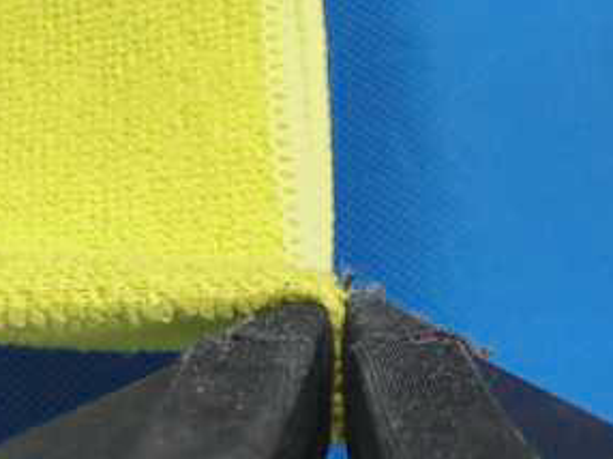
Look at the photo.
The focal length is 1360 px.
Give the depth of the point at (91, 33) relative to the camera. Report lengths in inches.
About 6.7 in
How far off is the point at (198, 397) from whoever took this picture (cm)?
About 11.4 cm
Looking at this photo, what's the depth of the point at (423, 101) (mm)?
About 186 mm
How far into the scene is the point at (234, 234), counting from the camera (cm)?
About 16.1 cm
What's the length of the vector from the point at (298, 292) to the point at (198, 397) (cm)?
About 3.4 cm
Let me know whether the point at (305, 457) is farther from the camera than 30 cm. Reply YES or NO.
NO
